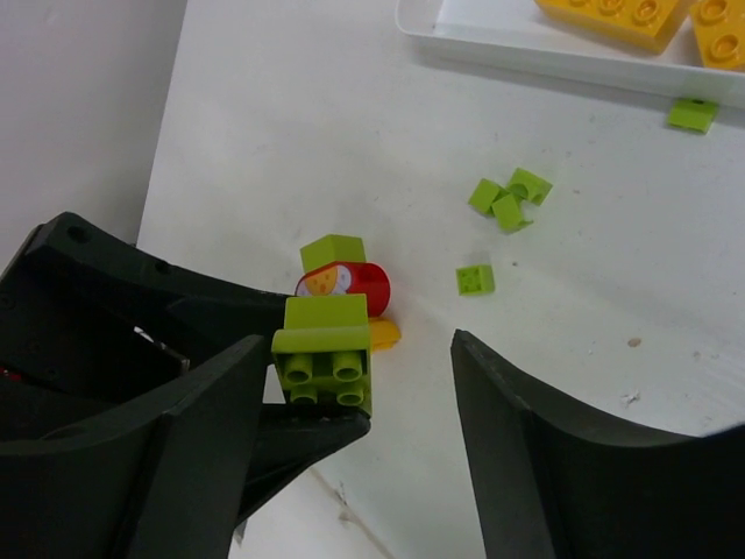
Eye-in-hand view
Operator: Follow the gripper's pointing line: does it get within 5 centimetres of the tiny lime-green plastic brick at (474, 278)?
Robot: nope
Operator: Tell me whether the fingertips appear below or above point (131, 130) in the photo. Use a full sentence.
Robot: The fingertips appear below point (131, 130) in the photo.
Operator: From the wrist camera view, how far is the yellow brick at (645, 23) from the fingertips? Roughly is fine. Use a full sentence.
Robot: From the fingertips, the distance to the yellow brick at (645, 23) comes to 18 centimetres.
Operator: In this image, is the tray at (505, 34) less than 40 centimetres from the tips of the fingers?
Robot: yep
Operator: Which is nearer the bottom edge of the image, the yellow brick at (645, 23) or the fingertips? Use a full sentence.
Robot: The fingertips are closer to the bottom edge than the yellow brick at (645, 23).
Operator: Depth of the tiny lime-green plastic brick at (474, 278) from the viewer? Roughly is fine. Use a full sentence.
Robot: Relative to the camera, the tiny lime-green plastic brick at (474, 278) sits at a depth of 25 centimetres.
